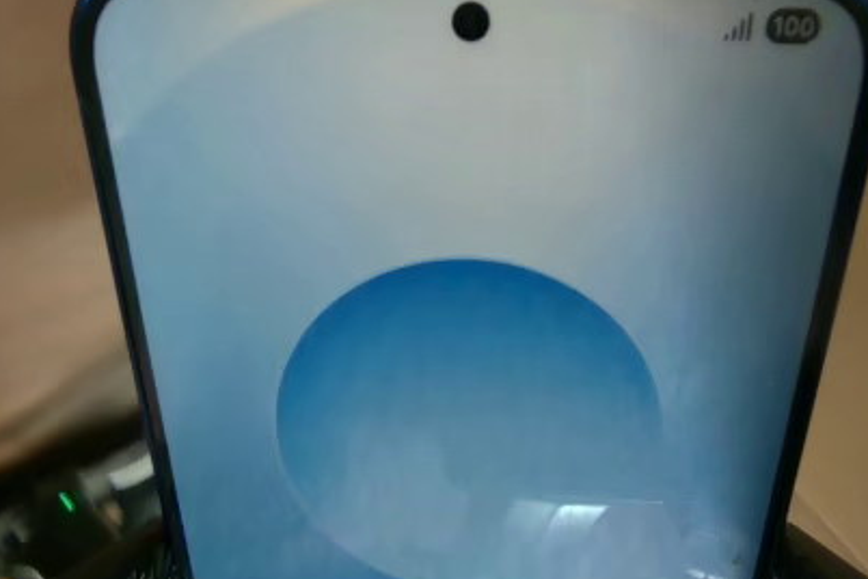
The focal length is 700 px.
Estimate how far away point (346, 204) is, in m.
0.076
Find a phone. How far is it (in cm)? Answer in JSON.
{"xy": [480, 178], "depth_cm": 7.5}
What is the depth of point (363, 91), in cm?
7.1
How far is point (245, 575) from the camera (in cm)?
9.3
